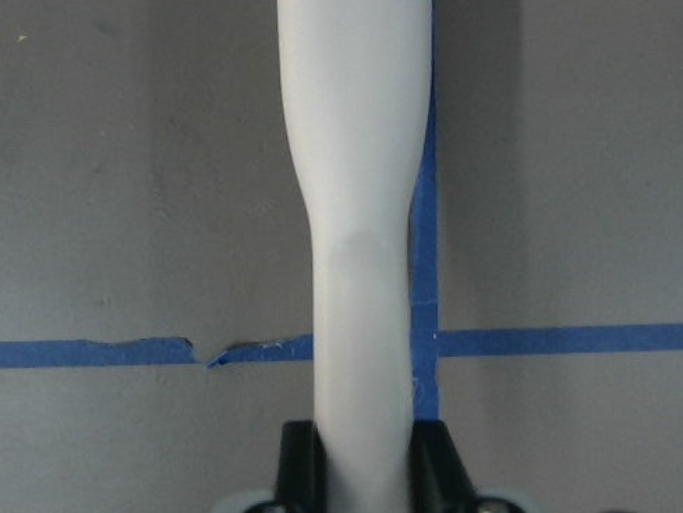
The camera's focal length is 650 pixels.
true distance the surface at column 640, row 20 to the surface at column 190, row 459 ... 222 mm
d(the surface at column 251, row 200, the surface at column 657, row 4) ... 153 mm
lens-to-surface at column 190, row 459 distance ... 239 mm
